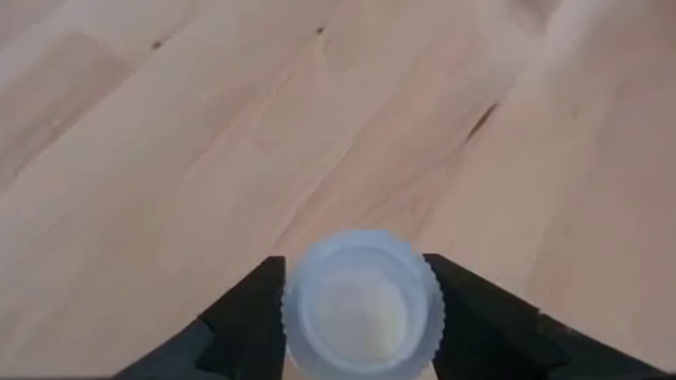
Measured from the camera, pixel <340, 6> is 0.236m away.
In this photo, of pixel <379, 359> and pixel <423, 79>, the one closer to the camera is pixel <379, 359>.
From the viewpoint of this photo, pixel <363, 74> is 0.222m away.
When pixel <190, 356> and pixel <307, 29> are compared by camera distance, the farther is pixel <307, 29>.
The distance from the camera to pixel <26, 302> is 0.157m.
